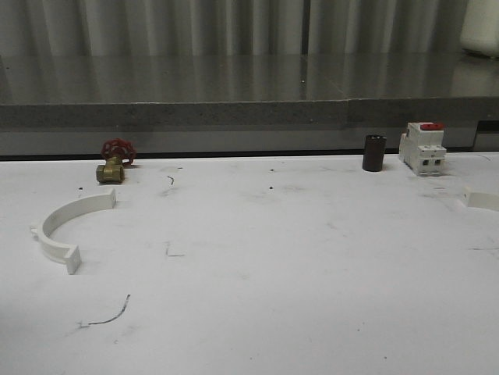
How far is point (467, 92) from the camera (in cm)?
107.2
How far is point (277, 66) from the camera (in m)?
1.269
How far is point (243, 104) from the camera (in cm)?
62.2
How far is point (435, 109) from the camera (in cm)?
62.3
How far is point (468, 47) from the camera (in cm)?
106.3
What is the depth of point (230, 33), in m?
1.189
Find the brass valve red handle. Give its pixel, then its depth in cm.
(120, 152), 60.0 cm
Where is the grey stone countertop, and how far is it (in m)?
(37, 91), 1.285 m
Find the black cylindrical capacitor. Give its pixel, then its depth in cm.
(374, 146), 57.6 cm
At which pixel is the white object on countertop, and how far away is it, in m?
(480, 33), 1.013 m
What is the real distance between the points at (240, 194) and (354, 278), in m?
0.216
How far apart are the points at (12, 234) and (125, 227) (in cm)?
12.8
